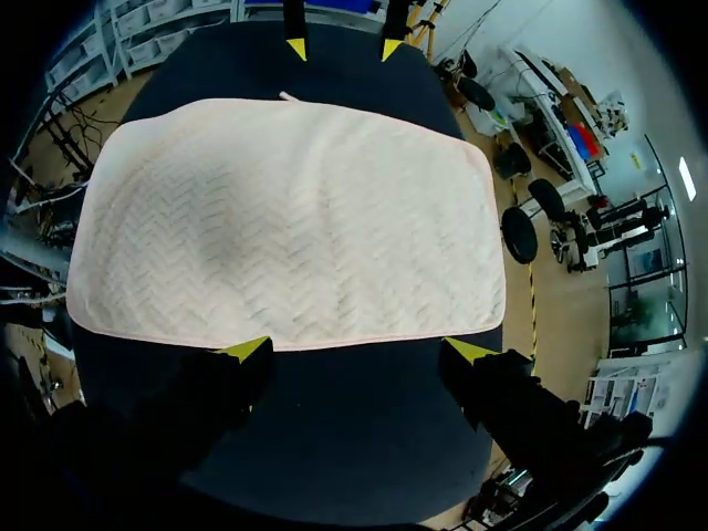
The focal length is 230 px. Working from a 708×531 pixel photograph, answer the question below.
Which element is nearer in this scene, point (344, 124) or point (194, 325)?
point (194, 325)

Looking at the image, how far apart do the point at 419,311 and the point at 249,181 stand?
10.25 inches

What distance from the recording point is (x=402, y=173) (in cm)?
31.0

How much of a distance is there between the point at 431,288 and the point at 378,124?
257 millimetres

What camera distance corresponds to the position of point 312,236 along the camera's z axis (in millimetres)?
257

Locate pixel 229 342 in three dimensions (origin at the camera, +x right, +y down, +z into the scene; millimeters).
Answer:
(-134, 81, 204)

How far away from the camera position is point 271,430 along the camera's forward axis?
20.0 cm

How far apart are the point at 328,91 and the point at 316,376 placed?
41.8 cm

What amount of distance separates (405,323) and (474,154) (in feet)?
1.069

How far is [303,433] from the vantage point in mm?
210

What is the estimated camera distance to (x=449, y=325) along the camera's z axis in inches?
11.07

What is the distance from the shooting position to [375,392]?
0.801ft

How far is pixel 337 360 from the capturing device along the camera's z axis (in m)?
0.240

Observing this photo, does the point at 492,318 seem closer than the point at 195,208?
No

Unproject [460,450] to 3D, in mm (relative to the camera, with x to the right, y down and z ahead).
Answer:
(163, 301, 258)

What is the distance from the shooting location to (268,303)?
0.743ft

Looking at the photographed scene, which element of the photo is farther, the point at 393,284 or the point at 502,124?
the point at 502,124
